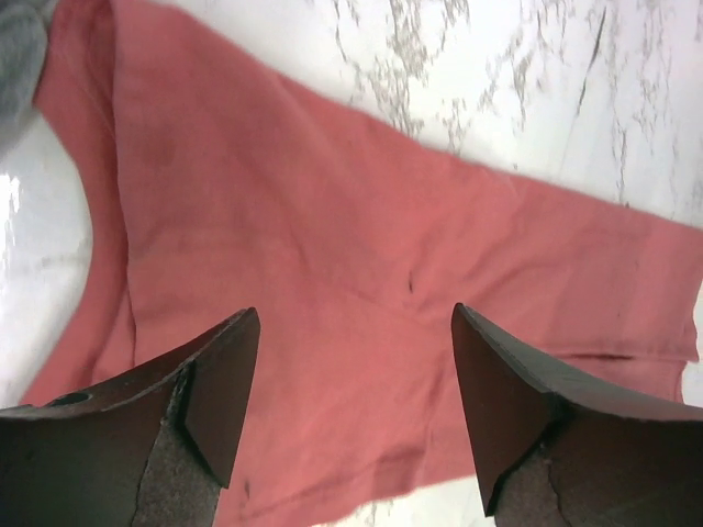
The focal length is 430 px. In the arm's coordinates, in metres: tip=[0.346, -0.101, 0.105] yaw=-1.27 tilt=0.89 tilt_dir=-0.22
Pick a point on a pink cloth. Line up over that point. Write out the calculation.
Pink cloth: pixel (243, 191)
Going straight down, the gripper lands at: (263, 279)
Offset right in the picture ≈ -0.010 m
Offset up in the picture ≈ 0.046 m
Picture right, in the arm's axes = (cos(yaw), sin(yaw)) = (cos(-1.27), sin(-1.27)) = (0.296, -0.955)
Picture up, in the arm's axes = (-sin(yaw), cos(yaw)) = (0.955, 0.296)
Move = offset right × picture right + offset up × picture up = -0.010 × (0.296, -0.955) + 0.046 × (0.955, 0.296) = (0.041, 0.023) m
Target = tip + move = (0.346, -0.101) + (0.041, 0.023) = (0.387, -0.078) m
Length of the move = √(0.041² + 0.023²) = 0.047 m
Lined up before moving (within 0.02 m)? 0.047 ≥ 0.02, so no
